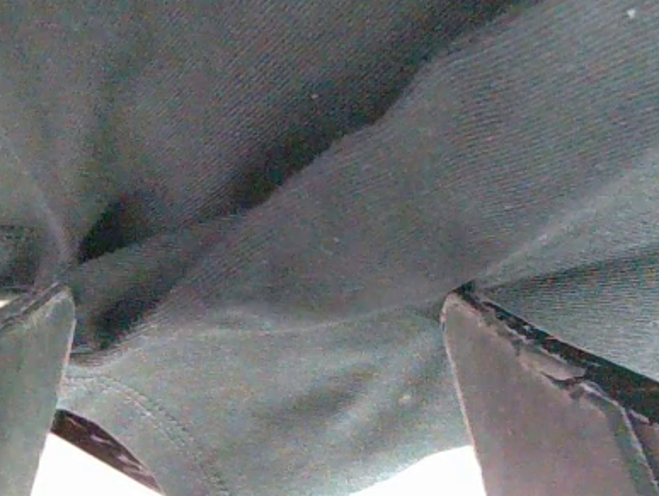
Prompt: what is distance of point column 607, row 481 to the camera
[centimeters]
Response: The scene depth at point column 607, row 481 is 8.6 centimetres.

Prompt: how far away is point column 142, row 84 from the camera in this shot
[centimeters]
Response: The scene depth at point column 142, row 84 is 12.4 centimetres.

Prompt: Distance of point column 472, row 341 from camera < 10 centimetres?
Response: no

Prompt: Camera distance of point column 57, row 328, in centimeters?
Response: Point column 57, row 328 sits 13.5 centimetres from the camera.

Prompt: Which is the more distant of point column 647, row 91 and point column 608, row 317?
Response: In terms of distance to the camera, between point column 647, row 91 and point column 608, row 317 the larger belongs to point column 608, row 317.

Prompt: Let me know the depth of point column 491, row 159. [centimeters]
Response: In this image, the depth of point column 491, row 159 is roughly 11.7 centimetres.

